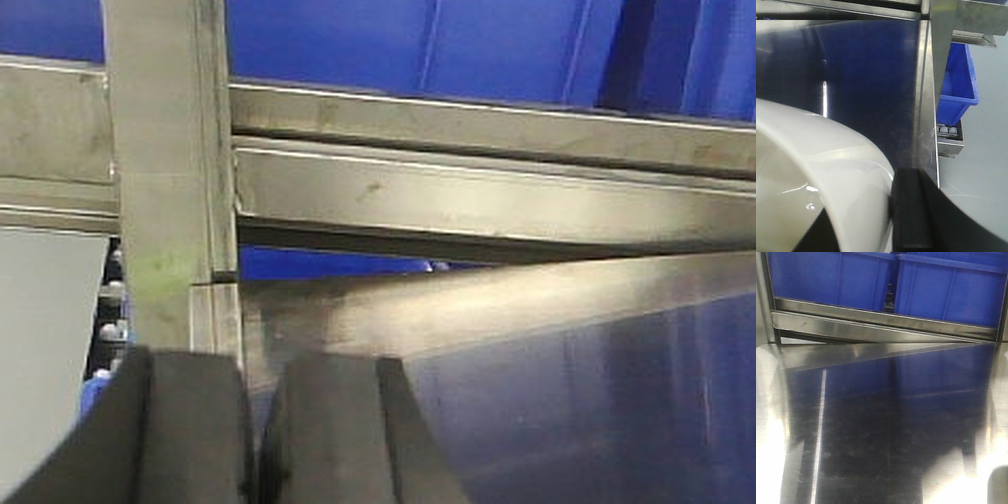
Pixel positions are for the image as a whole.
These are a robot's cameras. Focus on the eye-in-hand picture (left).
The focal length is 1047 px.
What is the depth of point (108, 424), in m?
0.098
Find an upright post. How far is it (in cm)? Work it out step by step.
Position in the image: (160, 51)
Edge pixels: (105, 47), (225, 41)
Span in pixels = √((225 - 105)² + (47 - 41)²) = 120 px
True span ≈ 6.1 cm
Distance from the camera = focal length × true span / span in pixels = 1047 × 6.1 / 120 = 53.2 cm
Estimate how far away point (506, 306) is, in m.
0.528
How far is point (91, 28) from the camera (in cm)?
64.4
